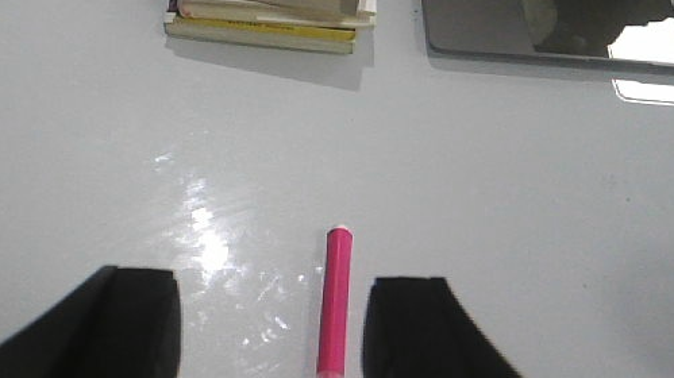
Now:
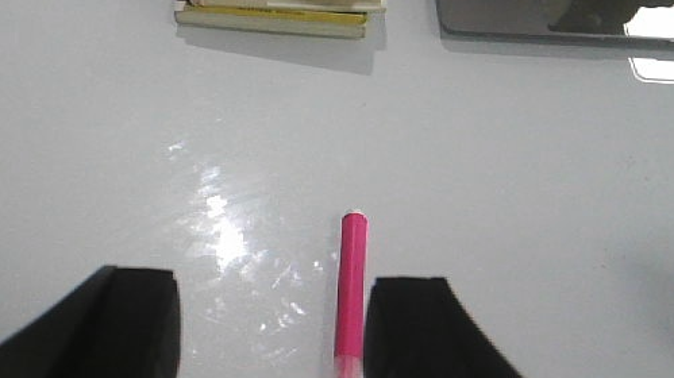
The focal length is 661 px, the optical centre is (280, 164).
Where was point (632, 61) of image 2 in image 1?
[615, 82]
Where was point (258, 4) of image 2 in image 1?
[248, 18]
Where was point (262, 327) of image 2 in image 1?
[245, 341]
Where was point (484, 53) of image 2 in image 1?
[470, 71]
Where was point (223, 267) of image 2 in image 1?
[207, 280]
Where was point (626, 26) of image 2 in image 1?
[609, 48]
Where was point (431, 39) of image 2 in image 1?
[419, 57]
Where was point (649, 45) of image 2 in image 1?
[631, 67]
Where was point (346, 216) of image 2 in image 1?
[331, 231]
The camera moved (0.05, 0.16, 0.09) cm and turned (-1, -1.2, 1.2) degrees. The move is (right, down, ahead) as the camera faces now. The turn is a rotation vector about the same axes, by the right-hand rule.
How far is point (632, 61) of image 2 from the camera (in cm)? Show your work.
Same point in image 1: (615, 82)
Lens distortion: small
Corrected for the turn = (615, 82) rotated by (1, 1.2, -1.2) degrees = (631, 62)
Parallax in x = 631 - 632 = -1 px, too small to triangulate
Depth: about 52.8 cm
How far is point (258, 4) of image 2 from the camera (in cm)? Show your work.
Same point in image 1: (248, 18)
Lens distortion: small
Corrected for the turn = (248, 18) rotated by (1, 1.2, -1.2) degrees = (259, 7)
Parallax in y = 7 - 4 = 3 px, too small to triangulate
Depth: about 52.1 cm
